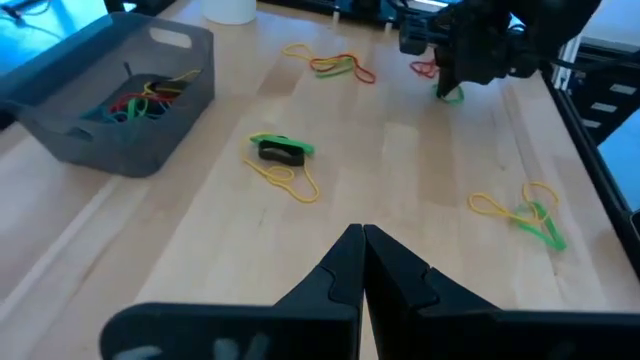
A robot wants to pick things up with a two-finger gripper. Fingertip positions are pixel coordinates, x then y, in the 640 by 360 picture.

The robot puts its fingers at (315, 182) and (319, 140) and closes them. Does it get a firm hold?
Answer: No

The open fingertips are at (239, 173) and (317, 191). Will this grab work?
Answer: No

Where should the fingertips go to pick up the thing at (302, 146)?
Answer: [[275, 176], [291, 135]]

